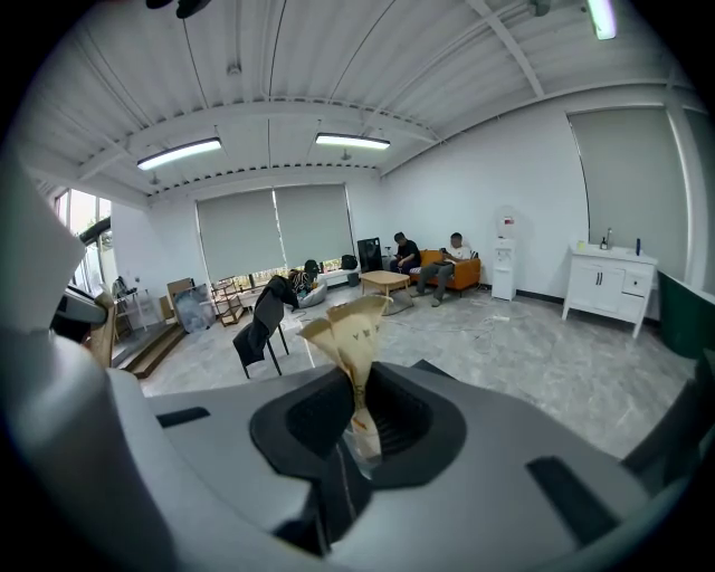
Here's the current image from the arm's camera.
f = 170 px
Which is closer to where the photo was taken from, the surface at (480, 164) or the surface at (332, 216)? Reply in plain English.
Pretty sure it's the surface at (480, 164).
Relative to the surface at (283, 143), how far back does the surface at (297, 270) sit? Reply in plain English.
1.36 m more distance.
Give the range difference of the surface at (346, 288) relative to the surface at (267, 136). Reply in plain English.
It's 1.91 m farther away.
What is the Euclidean distance between the surface at (346, 288) and the surface at (283, 143)? Reply in plain English.
Estimated: 3.11 m.
Depth reading at the surface at (342, 199)? Reply in plain English.
Roughly 3.96 m from the viewpoint.
Estimate how far the surface at (332, 216) lies from the surface at (342, 199) in the physical scene. Reply in plain English.
Somewhere around 0.51 m.
How much distance lies between the surface at (297, 270) and the surface at (267, 136), point to point? Reply in plain English.
Looks like 2.59 m.
